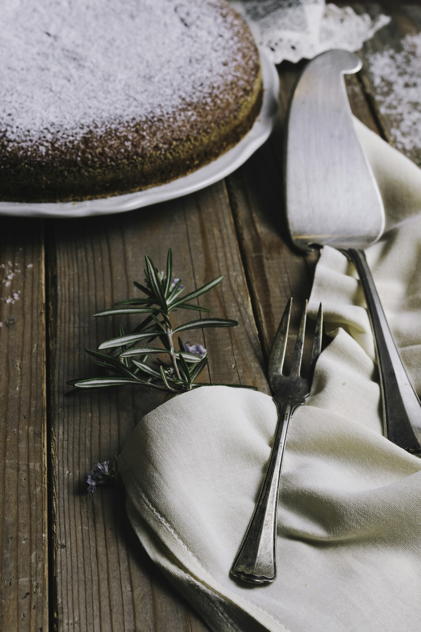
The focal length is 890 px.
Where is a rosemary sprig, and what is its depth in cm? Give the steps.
Location: (155, 329)
Edges: (119, 385), (220, 276)
Size in pixels = sqrt((220 - 119)^2 + (385 - 276)^2) = 149 px
Real size: about 7.5 cm
Depth = focal length * real size / size in pixels = 890 * 7.5 / 149 = 44.8 cm
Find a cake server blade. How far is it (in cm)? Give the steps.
Location: (329, 162)
Edges: (319, 56), (336, 246)
Size in pixels = sqrt((336 - 319)^2 + (246 - 56)^2) = 191 px
Real size: about 11.5 cm
Depth = focal length * real size / size in pixels = 890 * 11.5 / 191 = 53.6 cm
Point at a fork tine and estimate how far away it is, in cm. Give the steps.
Location: (279, 345)
Edges: (270, 387), (289, 298)
Size in pixels = sqrt((289 - 270)^2 + (387 - 298)^2) = 91 px
Real size: about 4.7 cm
Depth = focal length * real size / size in pixels = 890 * 4.7 / 91 = 46.0 cm
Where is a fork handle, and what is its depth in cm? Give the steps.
Location: (265, 512)
Edges: (251, 582), (288, 401)
Size in pixels = sqrt((288 - 251)^2 + (582 - 401)^2) = 185 px
Real size: about 8.0 cm
Depth = focal length * real size / size in pixels = 890 * 8.0 / 185 = 38.5 cm
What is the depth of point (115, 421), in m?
0.437
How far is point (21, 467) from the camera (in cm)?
42.0
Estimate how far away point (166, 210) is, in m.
0.539
